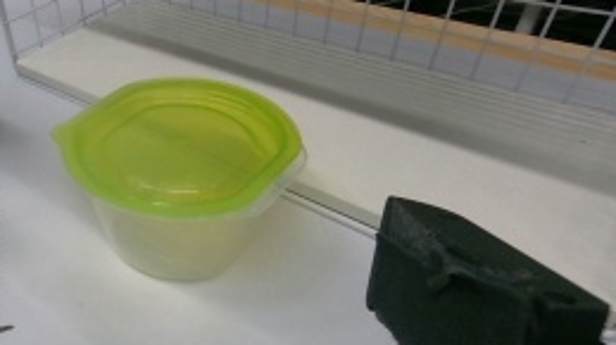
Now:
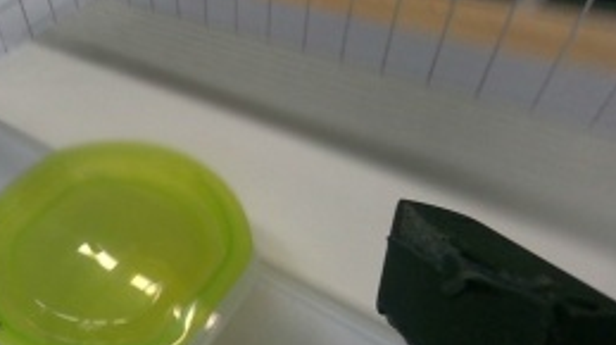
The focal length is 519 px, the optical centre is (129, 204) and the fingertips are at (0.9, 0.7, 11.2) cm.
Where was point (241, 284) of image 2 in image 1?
[291, 171]
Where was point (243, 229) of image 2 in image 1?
[294, 136]
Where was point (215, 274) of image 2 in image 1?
[269, 164]
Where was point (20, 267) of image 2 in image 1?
[107, 157]
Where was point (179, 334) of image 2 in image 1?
[245, 194]
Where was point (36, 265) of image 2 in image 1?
[120, 157]
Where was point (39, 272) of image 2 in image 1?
[122, 161]
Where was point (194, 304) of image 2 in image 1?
[252, 182]
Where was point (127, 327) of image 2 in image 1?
[198, 195]
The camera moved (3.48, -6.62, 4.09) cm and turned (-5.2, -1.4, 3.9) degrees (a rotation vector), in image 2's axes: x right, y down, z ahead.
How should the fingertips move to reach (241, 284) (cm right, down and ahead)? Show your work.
Match in image 1: (291, 171)
Lens distortion: small
With the camera's turn undone = (291, 171) rotated by (5.2, 1.4, -3.9) degrees = (303, 111)
Disparity in y = 111 - 284 = -173 px
Pixels from centre = 111 - 204 = -93 px
Depth = (focal length × move down - pixels from centre × move ahead) / disparity = (519 × (-6.62) - (-93) × 4.09) / (-173) = (-3435.78 - (-380.37)) / (-173) = -3055.41 / (-173) = 17.7 cm
Right of the camera = (x - centre x) × depth / focal length = (241 - 129) × 17.7 / 519 = 3.8 cm
Down from the camera = (y - centre y) × depth / focal length = (284 - 204) × 17.7 / 519 = 2.7 cm
Offset = (right, down, depth) - fingertips = (3.8, 2.7, 17.7) - (0.9, 0.7, 11.2) = (2.9, 2.0, 6.5) cm
Between the fingers? no
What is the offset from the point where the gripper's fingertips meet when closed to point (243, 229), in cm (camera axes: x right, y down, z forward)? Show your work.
Match in image 1: (294, 136)
Lens distortion: small
With the camera's turn undone = (294, 136) rotated by (5.2, 1.4, -3.9) degrees = (304, 75)
Disparity in y = 75 - 229 = -154 px
Pixels from centre = 75 - 204 = -129 px
Depth = (focal length × move down - pixels from centre × move ahead) / disparity = (519 × (-6.62) - (-129) × 4.09) / (-154) = (-3435.78 - (-527.61)) / (-154) = -2908.17 / (-154) = 18.9 cm
Right of the camera = (x - centre x) × depth / focal length = (243 - 129) × 18.9 / 519 = 4.2 cm
Down from the camera = (y - centre y) × depth / focal length = (229 - 204) × 18.9 / 519 = 0.9 cm
Offset = (right, down, depth) - fingertips = (4.2, 0.9, 18.9) - (0.9, 0.7, 11.2) = (3.3, 0.2, 7.7) cm
Between the fingers? no
